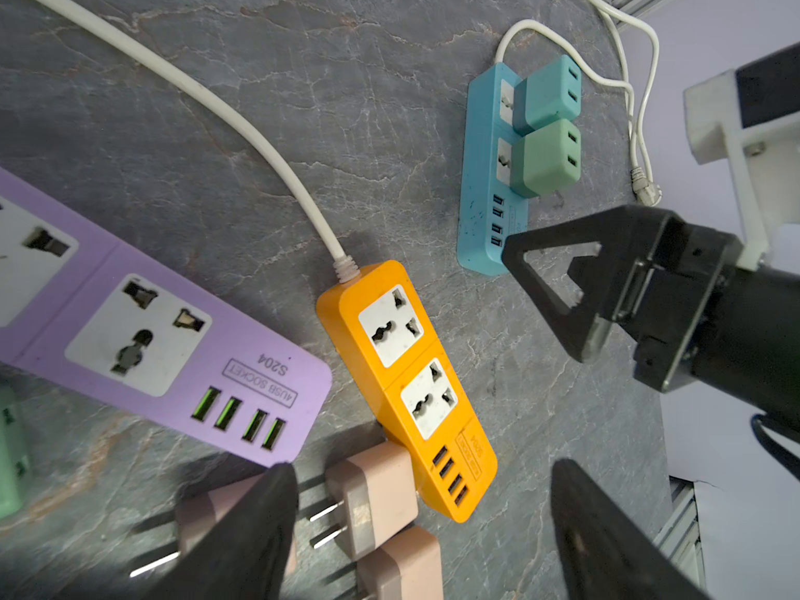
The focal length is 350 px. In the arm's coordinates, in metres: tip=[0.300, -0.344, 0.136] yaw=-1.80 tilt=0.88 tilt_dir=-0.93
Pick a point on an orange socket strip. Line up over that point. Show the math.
Orange socket strip: at (371, 311)
Where the gripper would land: (294, 427)
Offset right in the image ≈ 0.038 m
Offset up in the image ≈ 0.052 m
Image right, in the arm's axes = (cos(yaw), sin(yaw)) = (cos(-1.80), sin(-1.80)) = (-0.227, -0.974)
Image up, in the arm's axes = (-sin(yaw), cos(yaw)) = (0.974, -0.227)
Move = offset right × image right + offset up × image up = 0.038 × (-0.227, -0.974) + 0.052 × (0.974, -0.227) = (0.042, -0.049) m
Goal = tip + move = (0.300, -0.344) + (0.042, -0.049) = (0.342, -0.393) m
Distance to move = √(0.042² + (-0.049)²) = 0.065 m
Already lined up (within 0.02 m)? 0.065 ≥ 0.02, so no
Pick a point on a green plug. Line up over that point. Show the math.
Green plug: at (547, 152)
Where the gripper would land: (294, 427)
Offset right in the image ≈ 0.161 m
Offset up in the image ≈ 0.164 m
Image right, in the arm's axes = (cos(yaw), sin(yaw)) = (cos(-1.80), sin(-1.80)) = (-0.227, -0.974)
Image up, in the arm's axes = (-sin(yaw), cos(yaw)) = (0.974, -0.227)
Move = offset right × image right + offset up × image up = 0.161 × (-0.227, -0.974) + 0.164 × (0.974, -0.227) = (0.123, -0.194) m
Goal = tip + move = (0.300, -0.344) + (0.123, -0.194) = (0.423, -0.538) m
Distance to move = √(0.123² + (-0.194)²) = 0.230 m
Already lined up (within 0.02 m)? 0.230 ≥ 0.02, so no
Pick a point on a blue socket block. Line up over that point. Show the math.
Blue socket block: at (491, 208)
Where the gripper would land: (294, 427)
Offset right in the image ≈ 0.139 m
Offset up in the image ≈ 0.130 m
Image right, in the arm's axes = (cos(yaw), sin(yaw)) = (cos(-1.80), sin(-1.80)) = (-0.227, -0.974)
Image up, in the arm's axes = (-sin(yaw), cos(yaw)) = (0.974, -0.227)
Move = offset right × image right + offset up × image up = 0.139 × (-0.227, -0.974) + 0.130 × (0.974, -0.227) = (0.095, -0.165) m
Goal = tip + move = (0.300, -0.344) + (0.095, -0.165) = (0.395, -0.509) m
Distance to move = √(0.095² + (-0.165)²) = 0.190 m
Already lined up (within 0.02 m)? 0.190 ≥ 0.02, so no
